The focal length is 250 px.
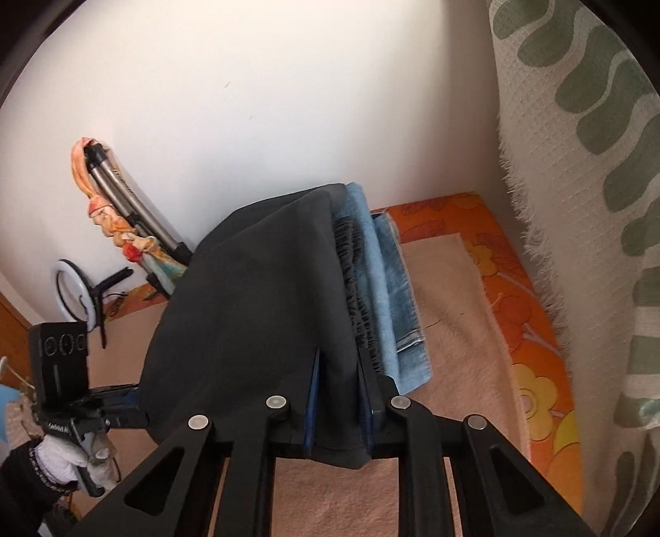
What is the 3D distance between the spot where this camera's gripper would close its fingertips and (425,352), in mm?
78

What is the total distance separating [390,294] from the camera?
0.640 ft

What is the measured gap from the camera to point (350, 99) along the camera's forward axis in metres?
0.230

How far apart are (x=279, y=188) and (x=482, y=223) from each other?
26.2cm

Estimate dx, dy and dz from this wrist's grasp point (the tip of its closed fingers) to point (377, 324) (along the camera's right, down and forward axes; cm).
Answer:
(3.0, -0.9, 4.2)

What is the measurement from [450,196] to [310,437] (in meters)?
0.348

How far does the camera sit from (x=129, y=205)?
26.6 cm

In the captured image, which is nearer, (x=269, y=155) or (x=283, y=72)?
(x=283, y=72)

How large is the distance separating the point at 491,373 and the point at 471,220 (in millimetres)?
190

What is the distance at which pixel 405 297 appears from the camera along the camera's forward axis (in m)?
0.193

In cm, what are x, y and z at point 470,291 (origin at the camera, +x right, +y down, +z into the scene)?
(13.1, 0.6, 21.8)

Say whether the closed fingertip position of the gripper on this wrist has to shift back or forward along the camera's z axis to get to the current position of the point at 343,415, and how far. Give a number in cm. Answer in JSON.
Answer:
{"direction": "back", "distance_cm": 2.9}

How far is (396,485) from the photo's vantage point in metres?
0.142

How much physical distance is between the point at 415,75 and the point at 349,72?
0.243ft

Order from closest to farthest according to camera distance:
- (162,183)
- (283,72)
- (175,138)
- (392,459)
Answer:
(392,459)
(283,72)
(175,138)
(162,183)

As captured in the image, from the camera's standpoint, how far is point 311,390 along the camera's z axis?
0.085 m

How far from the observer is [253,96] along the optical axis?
0.720ft

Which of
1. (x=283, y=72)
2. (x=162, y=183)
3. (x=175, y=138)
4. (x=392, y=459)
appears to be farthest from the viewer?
(x=162, y=183)

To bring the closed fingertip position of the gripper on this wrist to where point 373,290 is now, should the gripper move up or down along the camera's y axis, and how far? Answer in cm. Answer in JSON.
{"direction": "up", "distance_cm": 3.2}

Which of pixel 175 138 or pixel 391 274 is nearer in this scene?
pixel 391 274

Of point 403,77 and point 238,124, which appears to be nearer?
point 403,77

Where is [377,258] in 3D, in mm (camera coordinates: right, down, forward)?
(37, -21, 204)

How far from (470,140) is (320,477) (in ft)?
1.307

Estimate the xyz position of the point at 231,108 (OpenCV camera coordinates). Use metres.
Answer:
(-0.117, -0.205, 0.228)

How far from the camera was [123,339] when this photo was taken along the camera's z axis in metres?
0.384

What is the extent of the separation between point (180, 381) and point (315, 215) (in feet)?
0.554

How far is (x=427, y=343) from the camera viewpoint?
20.3 centimetres
